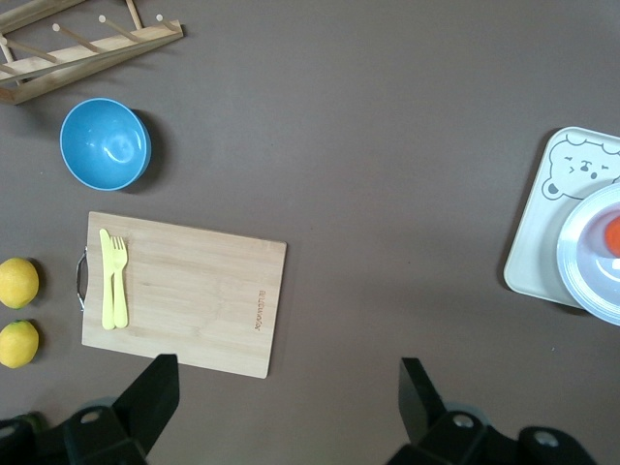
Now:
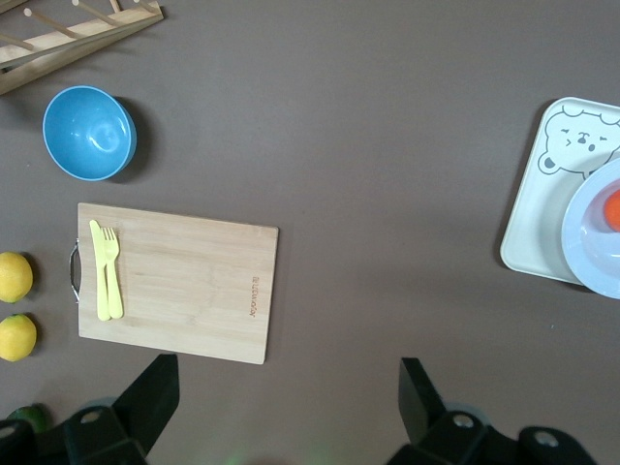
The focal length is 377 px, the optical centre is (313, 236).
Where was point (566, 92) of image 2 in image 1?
[570, 122]
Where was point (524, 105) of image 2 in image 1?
[529, 132]
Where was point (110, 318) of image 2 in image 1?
[115, 327]
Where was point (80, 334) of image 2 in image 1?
[83, 343]
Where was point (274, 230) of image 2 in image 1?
[282, 244]
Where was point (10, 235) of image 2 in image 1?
[18, 241]
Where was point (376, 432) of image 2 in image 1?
[376, 450]
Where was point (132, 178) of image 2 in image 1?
[144, 189]
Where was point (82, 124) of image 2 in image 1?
[98, 135]
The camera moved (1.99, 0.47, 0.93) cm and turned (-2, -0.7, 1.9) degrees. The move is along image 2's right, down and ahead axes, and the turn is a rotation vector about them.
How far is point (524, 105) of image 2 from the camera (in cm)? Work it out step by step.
Same point in image 1: (529, 132)
Lens distortion: small
Without the rotation = (529, 132) rotated by (2, 0.7, -1.9) degrees = (534, 110)
Parallax in x = 534 - 524 = 10 px
Pixels from centre = 534 - 313 = 221 px
Depth = (focal length * move right - pixels from centre * move ahead) / parallax = (377 * 1.99 - 221 * 0.93) / 10 = (750.23 - 205.53) / 10 = 544.7 / 10 = 54.5 cm
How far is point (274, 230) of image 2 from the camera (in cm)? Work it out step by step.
Same point in image 1: (282, 244)
Lens distortion: small
Without the rotation = (282, 244) rotated by (2, 0.7, -1.9) degrees = (287, 232)
Parallax in x = 287 - 274 = 13 px
Pixels from centre = 287 - 313 = -26 px
Depth = (focal length * move right - pixels from centre * move ahead) / parallax = (377 * 1.99 - (-26) * 0.93) / 13 = (750.23 - (-24.18)) / 13 = 774.41 / 13 = 59.6 cm
